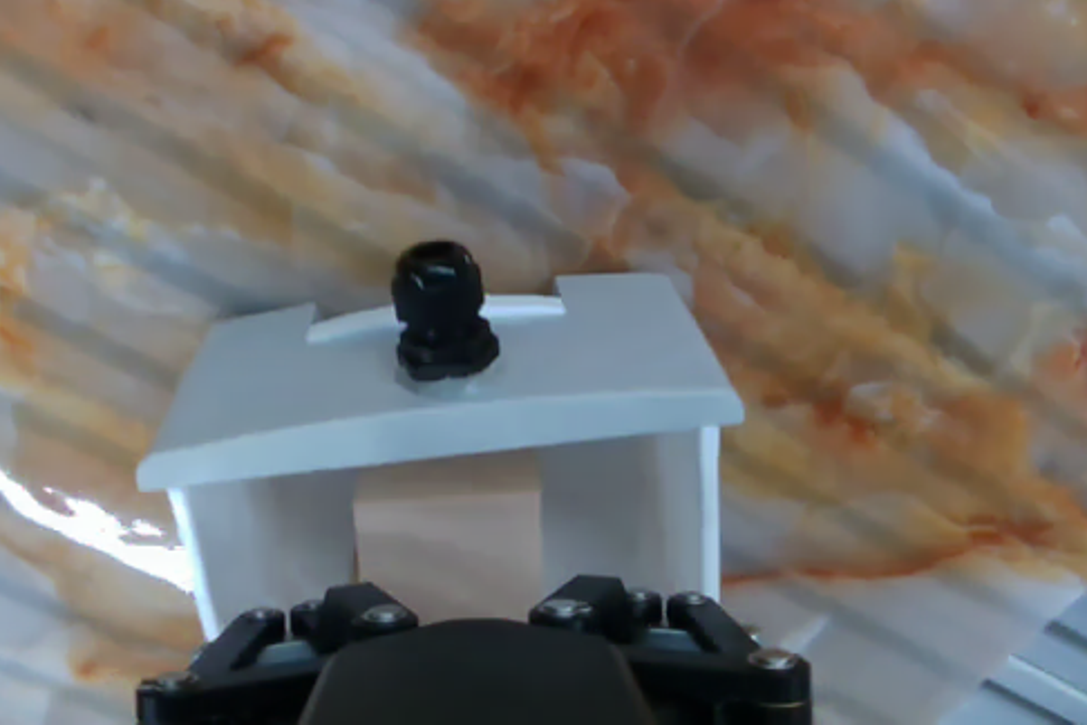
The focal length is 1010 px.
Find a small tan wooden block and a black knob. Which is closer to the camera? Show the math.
Small tan wooden block: pixel (443, 511), depth ≈ 31.7 cm
Black knob: pixel (450, 347), depth ≈ 27.9 cm
Compare the depths: 27.9 < 31.7
Closer: black knob
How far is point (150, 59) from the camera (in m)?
0.32
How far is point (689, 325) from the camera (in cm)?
31.7
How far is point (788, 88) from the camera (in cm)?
33.4
